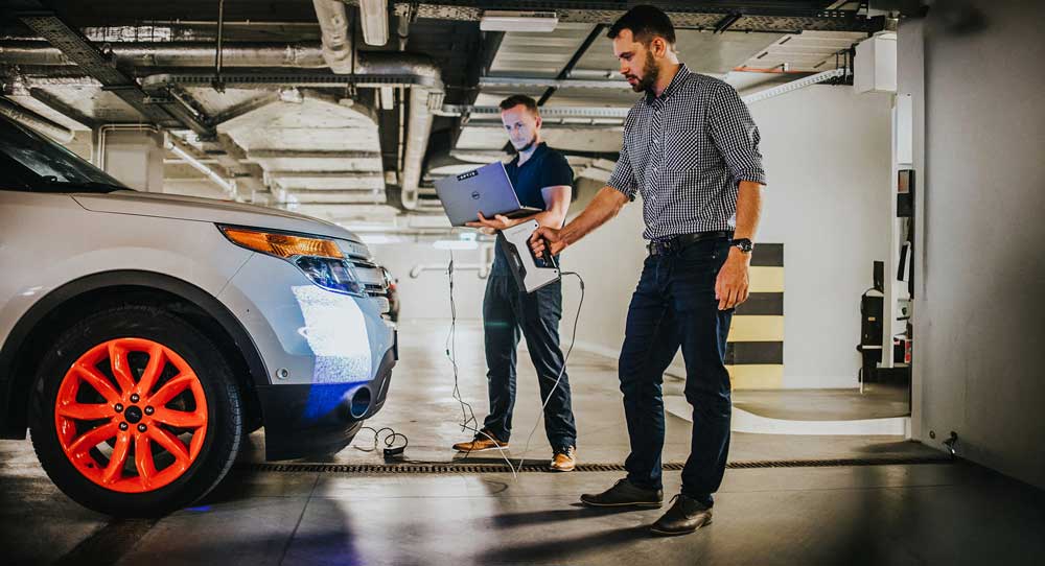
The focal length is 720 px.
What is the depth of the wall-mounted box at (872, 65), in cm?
403.9
